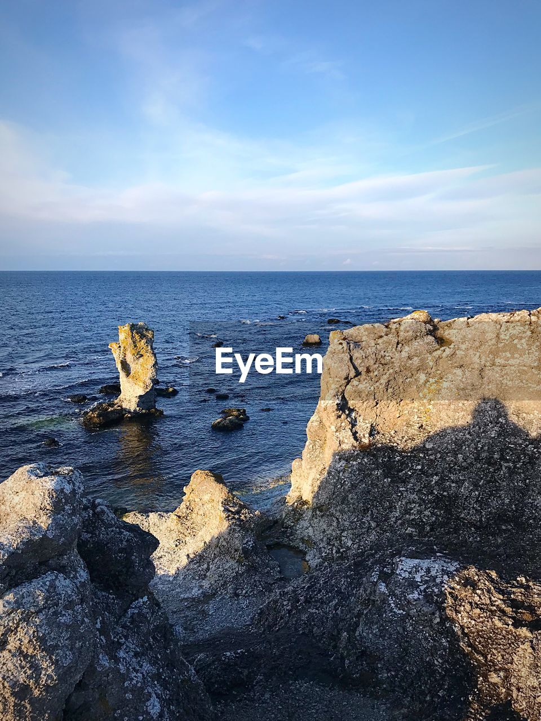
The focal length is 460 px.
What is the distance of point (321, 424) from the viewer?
2373 centimetres

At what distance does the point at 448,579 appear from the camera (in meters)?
13.7

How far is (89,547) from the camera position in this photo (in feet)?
40.2

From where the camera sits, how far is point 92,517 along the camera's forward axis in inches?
497

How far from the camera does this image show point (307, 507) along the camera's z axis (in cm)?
2317

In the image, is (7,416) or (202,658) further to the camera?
(7,416)

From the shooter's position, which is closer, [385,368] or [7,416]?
[385,368]

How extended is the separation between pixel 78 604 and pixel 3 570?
67.3 inches

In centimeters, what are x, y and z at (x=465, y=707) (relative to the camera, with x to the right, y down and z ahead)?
(470, 836, 1116)

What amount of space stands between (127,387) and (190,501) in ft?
116

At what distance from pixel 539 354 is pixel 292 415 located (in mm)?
38135

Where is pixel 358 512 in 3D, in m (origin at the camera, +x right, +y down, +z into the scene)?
(3.80, 6.54, 19.97)

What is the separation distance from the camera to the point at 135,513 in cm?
2947

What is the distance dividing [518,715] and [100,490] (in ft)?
117

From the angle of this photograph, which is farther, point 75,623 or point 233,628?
point 233,628

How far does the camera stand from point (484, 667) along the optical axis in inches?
461

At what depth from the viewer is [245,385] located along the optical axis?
69.4 metres

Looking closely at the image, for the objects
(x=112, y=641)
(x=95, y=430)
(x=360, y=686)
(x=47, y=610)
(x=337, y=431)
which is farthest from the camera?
(x=95, y=430)

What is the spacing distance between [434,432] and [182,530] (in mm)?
14098

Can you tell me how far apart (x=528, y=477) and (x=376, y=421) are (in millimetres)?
6624

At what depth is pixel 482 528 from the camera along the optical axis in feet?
56.8

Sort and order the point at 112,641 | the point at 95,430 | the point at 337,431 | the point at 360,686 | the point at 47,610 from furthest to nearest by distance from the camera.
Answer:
the point at 95,430 > the point at 337,431 > the point at 360,686 > the point at 112,641 > the point at 47,610

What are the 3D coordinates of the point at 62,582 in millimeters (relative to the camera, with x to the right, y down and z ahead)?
(-4327, 4620, 9656)
